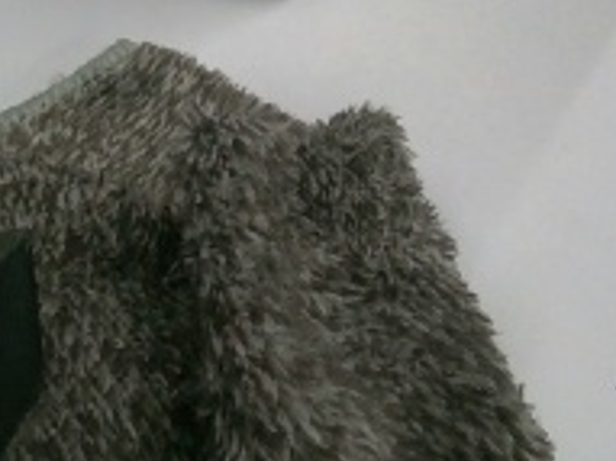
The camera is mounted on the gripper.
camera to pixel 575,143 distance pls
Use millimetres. 229
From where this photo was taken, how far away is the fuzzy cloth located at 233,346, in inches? 4.4
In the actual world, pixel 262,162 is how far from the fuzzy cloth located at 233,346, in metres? 0.036
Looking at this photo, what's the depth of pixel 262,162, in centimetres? 12.9
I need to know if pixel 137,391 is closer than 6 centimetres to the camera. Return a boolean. false
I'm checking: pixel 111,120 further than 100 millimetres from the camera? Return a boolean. true
